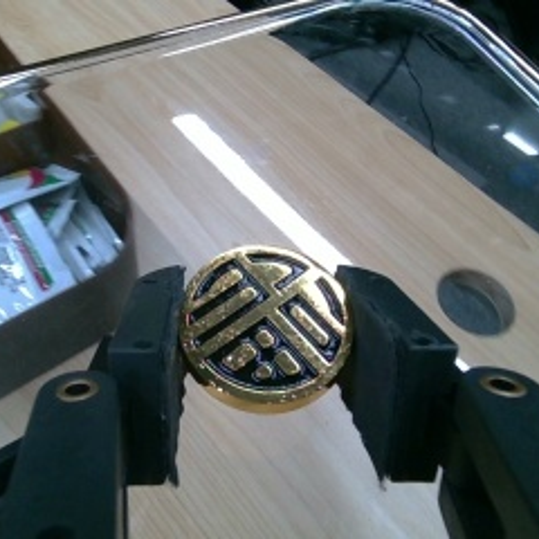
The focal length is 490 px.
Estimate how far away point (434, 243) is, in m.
0.335
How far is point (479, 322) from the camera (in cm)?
30.4
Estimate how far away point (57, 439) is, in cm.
5.8
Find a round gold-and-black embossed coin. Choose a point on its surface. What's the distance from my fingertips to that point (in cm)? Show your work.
Where the fingertips would meet: at (255, 306), depth ≈ 11.2 cm
Round gold-and-black embossed coin: at (266, 317), depth ≈ 9.2 cm
Ahead = object depth − fingertip depth = 9.2 − 11.2 = -2.0 cm
Right of the fingertips ≈ 0.0 cm
Down from the fingertips ≈ 0.1 cm
Total distance = √(ahead² + right² + down²) = √((-2.0)² + 0.0² + 0.1²) = 2.0 cm
